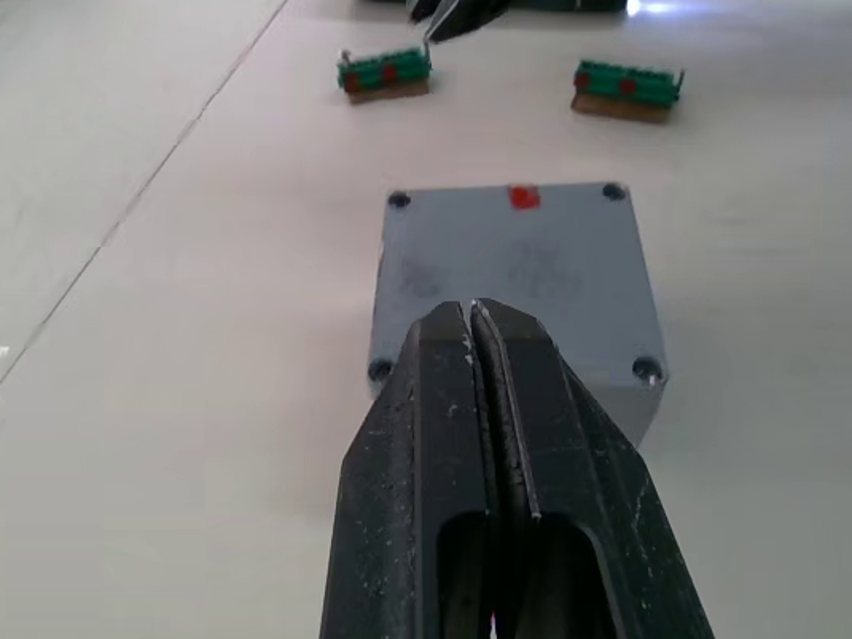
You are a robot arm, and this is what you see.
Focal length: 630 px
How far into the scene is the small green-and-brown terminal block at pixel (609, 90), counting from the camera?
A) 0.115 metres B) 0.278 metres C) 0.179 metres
B) 0.278 metres

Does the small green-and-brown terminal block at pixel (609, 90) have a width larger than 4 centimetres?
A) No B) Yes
A) No

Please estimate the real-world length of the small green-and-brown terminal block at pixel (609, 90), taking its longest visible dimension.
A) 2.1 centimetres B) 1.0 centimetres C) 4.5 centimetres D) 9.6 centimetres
C) 4.5 centimetres

